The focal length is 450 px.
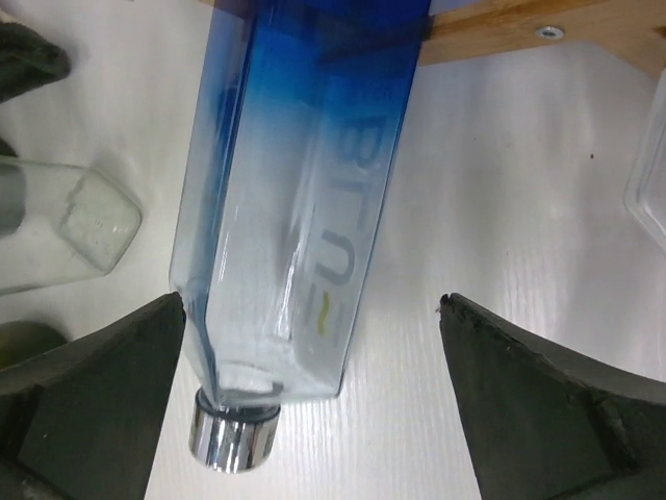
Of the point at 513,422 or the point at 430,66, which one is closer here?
the point at 513,422

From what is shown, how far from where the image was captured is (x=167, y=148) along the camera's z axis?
0.838 feet

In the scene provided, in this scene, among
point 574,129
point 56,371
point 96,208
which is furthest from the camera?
point 96,208

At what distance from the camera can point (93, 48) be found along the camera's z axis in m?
0.262

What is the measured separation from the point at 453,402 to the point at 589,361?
5.85 inches

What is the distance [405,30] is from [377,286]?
0.122 meters

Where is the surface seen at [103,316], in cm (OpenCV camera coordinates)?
(-14.5, 4.2, 27.6)

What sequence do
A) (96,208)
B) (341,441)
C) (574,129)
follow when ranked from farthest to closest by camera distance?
(96,208) > (341,441) > (574,129)

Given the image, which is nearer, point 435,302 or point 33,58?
point 435,302

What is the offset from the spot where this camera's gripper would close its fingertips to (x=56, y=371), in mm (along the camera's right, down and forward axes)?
(-44, 5, -68)

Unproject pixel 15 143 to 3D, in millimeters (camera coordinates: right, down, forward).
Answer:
(-207, -69, 282)

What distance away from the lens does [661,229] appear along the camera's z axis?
0.199 metres

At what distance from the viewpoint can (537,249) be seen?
0.212m

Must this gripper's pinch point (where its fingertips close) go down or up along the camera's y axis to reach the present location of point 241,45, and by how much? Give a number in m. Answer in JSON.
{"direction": "up", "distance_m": 0.085}

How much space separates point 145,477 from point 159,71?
0.218 metres

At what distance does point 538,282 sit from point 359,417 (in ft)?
0.372

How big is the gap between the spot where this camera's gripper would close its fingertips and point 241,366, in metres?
0.039

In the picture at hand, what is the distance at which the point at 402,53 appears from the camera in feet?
0.503

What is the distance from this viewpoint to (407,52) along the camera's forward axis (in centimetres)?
15.3

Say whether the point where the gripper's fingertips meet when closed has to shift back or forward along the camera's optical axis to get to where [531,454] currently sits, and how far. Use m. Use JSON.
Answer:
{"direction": "back", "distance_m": 0.060}

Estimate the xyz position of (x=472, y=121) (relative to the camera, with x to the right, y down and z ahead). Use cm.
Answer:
(6.6, -6.0, 21.4)

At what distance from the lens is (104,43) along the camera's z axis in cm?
26.0

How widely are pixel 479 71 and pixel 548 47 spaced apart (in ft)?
0.099

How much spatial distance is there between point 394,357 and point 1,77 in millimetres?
287

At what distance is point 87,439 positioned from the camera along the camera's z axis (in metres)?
0.085

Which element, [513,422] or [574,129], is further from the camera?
[574,129]

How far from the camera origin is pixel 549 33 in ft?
0.438
